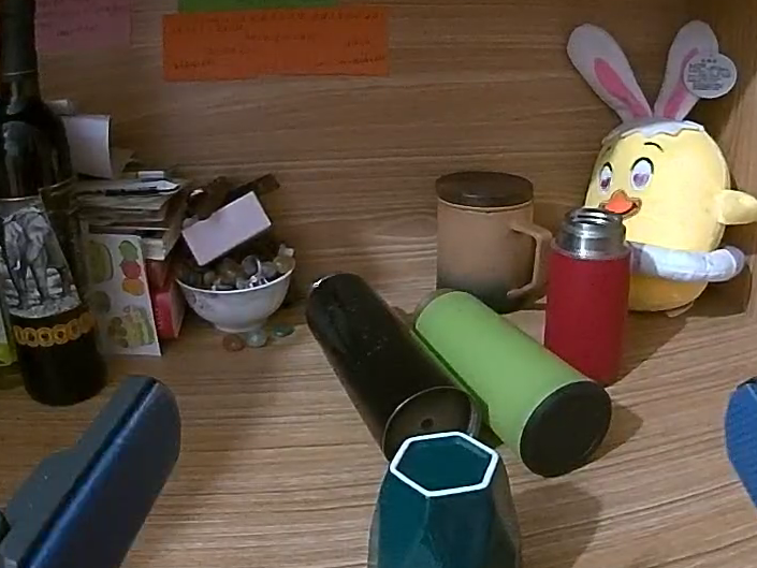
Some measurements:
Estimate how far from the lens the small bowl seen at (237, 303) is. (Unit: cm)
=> 52.3 centimeters.
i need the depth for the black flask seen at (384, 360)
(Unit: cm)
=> 40.8 centimeters.
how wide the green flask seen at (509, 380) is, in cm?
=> 5.8 centimeters.
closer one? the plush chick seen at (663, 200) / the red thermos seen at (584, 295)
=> The red thermos.
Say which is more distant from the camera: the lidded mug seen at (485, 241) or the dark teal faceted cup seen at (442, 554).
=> The lidded mug.
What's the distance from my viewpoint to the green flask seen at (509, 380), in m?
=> 0.390 meters.
